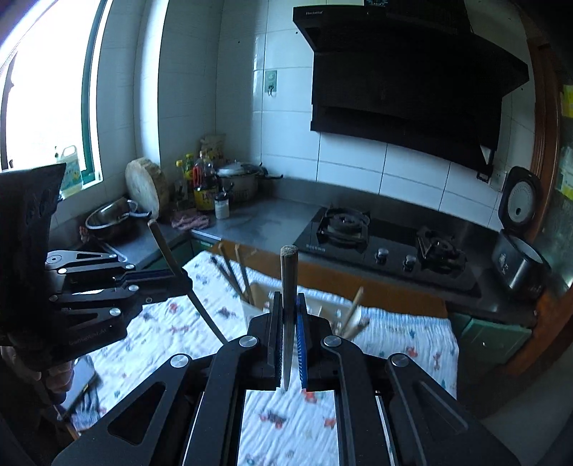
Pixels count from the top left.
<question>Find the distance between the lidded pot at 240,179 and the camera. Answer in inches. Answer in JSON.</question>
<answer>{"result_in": 40.8}</answer>
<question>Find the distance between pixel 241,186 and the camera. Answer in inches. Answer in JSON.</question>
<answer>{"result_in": 41.6}</answer>
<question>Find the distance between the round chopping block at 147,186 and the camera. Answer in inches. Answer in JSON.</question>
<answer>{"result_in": 31.0}</answer>
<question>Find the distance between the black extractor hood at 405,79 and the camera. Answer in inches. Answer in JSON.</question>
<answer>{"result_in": 24.2}</answer>
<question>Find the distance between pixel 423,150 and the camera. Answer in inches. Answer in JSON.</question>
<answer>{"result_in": 30.0}</answer>
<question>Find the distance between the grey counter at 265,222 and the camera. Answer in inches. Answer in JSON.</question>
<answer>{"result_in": 36.8}</answer>
